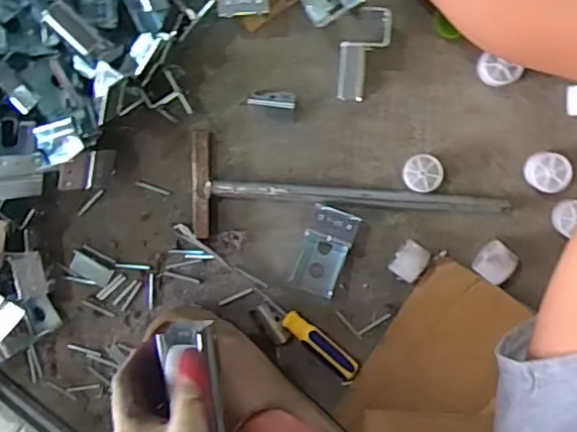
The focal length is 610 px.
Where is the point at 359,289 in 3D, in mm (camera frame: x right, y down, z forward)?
(71, 74, 612)

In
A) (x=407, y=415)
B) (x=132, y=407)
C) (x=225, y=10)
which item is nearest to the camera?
(x=132, y=407)

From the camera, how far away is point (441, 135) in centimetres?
57.9

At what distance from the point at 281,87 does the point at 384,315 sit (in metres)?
0.247

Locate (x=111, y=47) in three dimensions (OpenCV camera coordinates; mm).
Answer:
(-159, -152, 551)

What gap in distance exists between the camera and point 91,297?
0.652m

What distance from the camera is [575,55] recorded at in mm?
458

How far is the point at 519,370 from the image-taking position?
0.484 meters

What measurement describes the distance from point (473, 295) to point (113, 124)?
394mm

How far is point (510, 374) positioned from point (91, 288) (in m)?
0.420

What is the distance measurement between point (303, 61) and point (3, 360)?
441 mm

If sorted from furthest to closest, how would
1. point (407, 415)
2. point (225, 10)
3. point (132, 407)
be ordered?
point (407, 415), point (225, 10), point (132, 407)

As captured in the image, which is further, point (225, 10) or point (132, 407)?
point (225, 10)

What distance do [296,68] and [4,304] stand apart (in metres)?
0.383

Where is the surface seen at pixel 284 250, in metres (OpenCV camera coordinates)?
(-0.005, 0.035, 0.621)

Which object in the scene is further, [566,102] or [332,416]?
[332,416]

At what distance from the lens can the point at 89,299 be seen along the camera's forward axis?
0.654 metres

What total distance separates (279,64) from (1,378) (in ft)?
1.483

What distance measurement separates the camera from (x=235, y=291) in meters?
0.632

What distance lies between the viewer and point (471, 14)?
1.630ft

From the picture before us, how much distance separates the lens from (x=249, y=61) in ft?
1.930

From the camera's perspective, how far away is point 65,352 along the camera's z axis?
2.188ft
